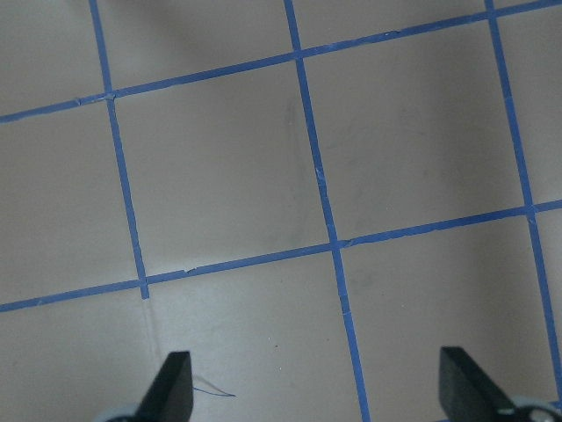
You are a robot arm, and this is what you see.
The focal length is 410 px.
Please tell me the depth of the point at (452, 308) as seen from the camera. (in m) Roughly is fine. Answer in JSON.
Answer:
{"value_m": 0.50}
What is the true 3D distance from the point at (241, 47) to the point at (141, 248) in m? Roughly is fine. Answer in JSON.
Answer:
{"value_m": 0.28}
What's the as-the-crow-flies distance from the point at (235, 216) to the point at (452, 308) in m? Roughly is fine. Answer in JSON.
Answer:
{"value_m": 0.29}
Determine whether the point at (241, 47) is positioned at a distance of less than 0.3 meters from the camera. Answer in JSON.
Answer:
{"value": false}
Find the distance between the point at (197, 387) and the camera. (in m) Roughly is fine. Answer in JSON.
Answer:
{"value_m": 0.51}
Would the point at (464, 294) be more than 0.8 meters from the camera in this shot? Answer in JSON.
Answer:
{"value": false}
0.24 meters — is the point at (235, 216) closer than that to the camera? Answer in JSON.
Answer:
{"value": false}
